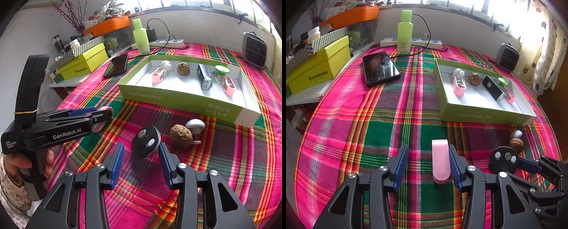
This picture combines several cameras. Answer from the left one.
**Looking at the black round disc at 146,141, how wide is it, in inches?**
1.5 inches

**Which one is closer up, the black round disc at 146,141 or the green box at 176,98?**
the black round disc

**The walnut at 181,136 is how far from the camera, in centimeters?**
10.9 centimeters

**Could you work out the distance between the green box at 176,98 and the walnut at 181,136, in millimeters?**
61 millimeters

